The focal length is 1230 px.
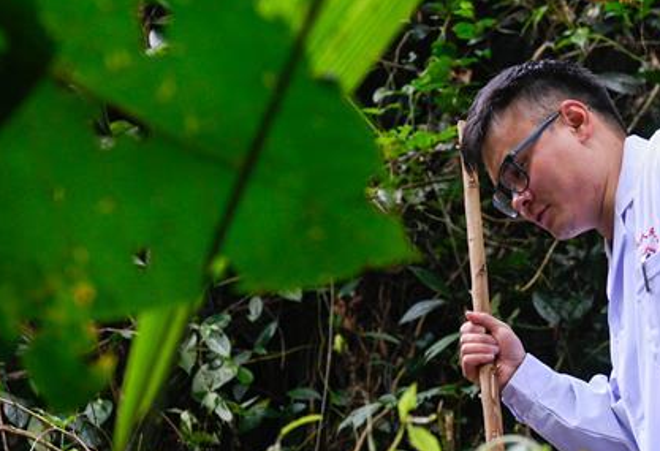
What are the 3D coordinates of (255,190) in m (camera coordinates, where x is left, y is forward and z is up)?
(0.04, 0.61, 0.02)

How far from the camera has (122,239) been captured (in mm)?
603

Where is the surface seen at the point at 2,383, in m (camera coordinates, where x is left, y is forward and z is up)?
(0.73, 2.79, -0.36)

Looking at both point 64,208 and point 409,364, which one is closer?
point 64,208

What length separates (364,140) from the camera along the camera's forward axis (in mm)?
606

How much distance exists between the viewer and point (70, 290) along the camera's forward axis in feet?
2.00

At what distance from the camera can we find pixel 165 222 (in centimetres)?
61

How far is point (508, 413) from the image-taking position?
135 inches

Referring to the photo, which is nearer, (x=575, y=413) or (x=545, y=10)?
(x=575, y=413)

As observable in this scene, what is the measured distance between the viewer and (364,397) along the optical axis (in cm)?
368

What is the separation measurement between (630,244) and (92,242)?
187 centimetres

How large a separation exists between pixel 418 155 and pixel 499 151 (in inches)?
37.0

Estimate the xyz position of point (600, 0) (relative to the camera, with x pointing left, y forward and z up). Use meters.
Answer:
(-0.75, 3.39, 0.62)

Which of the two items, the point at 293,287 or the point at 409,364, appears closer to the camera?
the point at 293,287

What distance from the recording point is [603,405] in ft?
8.11

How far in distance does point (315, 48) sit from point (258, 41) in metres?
0.07

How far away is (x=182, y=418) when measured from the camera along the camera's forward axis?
322 centimetres

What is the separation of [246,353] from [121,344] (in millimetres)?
402

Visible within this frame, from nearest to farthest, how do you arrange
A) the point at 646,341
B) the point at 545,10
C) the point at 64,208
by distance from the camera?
1. the point at 64,208
2. the point at 646,341
3. the point at 545,10

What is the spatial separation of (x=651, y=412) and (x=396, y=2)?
164cm

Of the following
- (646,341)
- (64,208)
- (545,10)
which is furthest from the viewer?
(545,10)

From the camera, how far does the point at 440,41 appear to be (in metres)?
3.44

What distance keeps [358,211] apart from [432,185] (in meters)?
2.92
